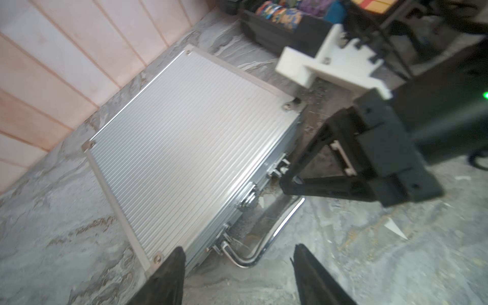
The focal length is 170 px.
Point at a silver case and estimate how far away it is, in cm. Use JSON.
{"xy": [199, 139], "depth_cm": 19.3}
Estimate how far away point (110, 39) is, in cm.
34.2
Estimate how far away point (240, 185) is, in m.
0.160
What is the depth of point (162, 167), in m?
0.188
